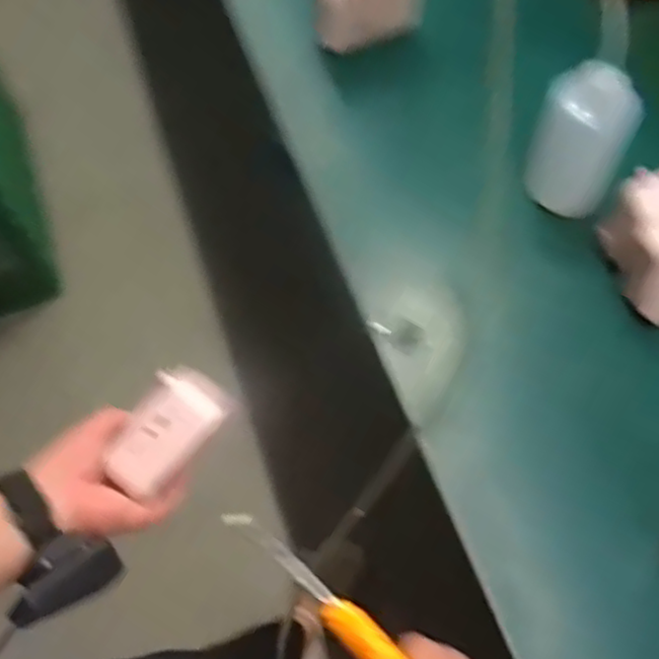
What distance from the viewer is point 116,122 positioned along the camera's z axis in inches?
60.55

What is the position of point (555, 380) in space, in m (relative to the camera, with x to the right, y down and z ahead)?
(0.230, 0.052, 0.729)

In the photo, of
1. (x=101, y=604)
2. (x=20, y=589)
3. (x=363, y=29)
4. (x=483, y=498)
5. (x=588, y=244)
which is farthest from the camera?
(x=363, y=29)

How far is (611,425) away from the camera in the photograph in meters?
0.701

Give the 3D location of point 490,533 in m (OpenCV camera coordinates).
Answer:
(0.155, 0.197, 0.685)

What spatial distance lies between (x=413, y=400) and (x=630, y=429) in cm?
21.1

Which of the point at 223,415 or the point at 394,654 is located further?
the point at 223,415

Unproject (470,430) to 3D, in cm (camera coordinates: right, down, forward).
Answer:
(14.3, 10.2, 71.8)

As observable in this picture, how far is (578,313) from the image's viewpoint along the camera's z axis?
75.4 cm

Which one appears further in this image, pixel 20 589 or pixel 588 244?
pixel 588 244

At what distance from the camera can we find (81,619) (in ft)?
2.035

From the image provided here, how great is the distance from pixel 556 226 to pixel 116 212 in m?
1.085

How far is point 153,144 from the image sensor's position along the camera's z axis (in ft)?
5.144

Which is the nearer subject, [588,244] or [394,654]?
[394,654]

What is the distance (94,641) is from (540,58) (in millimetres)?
941

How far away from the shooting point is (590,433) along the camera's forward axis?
70.1 cm

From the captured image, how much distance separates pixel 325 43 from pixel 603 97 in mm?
373

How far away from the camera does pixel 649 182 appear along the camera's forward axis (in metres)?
0.706

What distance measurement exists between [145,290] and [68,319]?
18.1 centimetres

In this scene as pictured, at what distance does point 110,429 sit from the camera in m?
0.549

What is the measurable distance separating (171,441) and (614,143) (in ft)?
1.728

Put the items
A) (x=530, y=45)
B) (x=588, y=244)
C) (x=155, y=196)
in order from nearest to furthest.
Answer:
(x=588, y=244) → (x=530, y=45) → (x=155, y=196)

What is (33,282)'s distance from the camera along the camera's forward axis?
152.5cm
